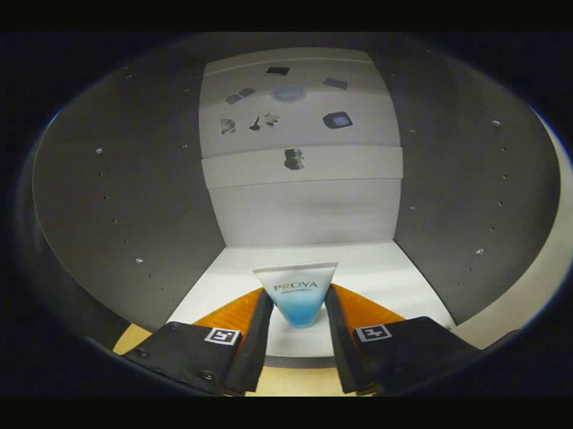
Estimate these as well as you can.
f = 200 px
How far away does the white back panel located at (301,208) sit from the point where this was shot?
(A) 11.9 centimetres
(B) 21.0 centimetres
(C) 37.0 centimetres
C

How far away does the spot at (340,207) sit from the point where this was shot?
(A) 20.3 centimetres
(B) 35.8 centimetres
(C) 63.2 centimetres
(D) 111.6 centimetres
B

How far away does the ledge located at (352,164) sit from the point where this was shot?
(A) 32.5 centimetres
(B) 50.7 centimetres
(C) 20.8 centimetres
A

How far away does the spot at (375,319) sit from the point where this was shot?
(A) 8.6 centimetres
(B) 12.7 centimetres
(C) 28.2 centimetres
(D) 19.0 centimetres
A

